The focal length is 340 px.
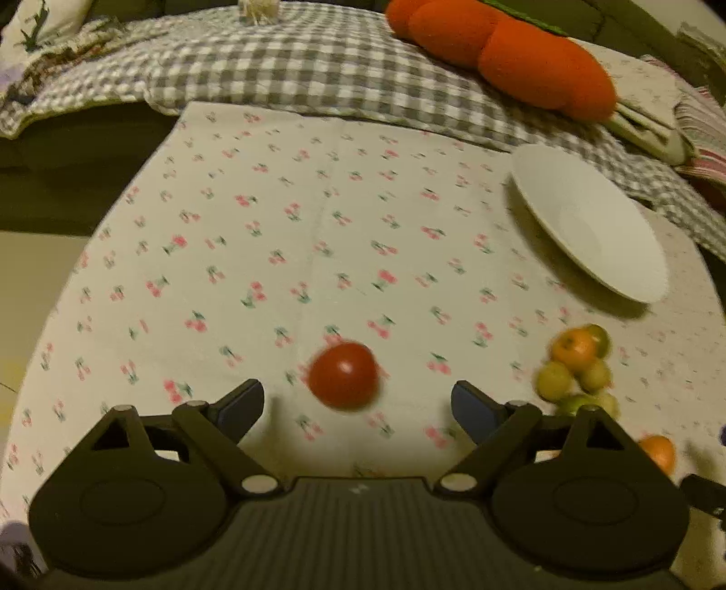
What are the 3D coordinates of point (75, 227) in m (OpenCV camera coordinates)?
(-0.616, -0.169, 0.528)

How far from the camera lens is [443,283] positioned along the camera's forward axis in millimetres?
240

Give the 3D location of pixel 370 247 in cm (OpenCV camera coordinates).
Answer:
(0.9, -4.3, 24.8)

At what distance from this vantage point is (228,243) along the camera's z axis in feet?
0.753

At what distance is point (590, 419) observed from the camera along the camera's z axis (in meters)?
0.077

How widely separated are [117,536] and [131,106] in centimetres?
48.1

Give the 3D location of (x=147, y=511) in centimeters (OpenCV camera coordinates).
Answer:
(-3.9, 3.8, 4.5)

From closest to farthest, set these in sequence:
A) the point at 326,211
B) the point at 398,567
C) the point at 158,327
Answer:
the point at 398,567, the point at 158,327, the point at 326,211

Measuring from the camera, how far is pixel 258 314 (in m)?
0.205

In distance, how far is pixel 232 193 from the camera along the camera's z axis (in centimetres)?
25.8

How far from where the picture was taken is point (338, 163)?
29.6cm

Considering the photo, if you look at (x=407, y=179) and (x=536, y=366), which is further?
(x=407, y=179)

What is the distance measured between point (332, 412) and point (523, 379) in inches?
5.10

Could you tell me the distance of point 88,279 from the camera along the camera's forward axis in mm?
194

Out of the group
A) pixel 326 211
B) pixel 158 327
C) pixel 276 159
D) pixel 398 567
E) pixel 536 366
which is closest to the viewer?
pixel 398 567

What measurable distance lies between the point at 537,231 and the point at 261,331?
0.874ft

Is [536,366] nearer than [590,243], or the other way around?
[536,366]

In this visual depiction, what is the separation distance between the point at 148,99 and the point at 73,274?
10.12 inches

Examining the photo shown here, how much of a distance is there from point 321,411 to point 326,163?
0.728 feet

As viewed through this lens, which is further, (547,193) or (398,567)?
(547,193)

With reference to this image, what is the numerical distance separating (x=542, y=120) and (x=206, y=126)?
1.374 feet

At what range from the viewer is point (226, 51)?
0.994 feet

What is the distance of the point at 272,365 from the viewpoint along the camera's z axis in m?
0.190
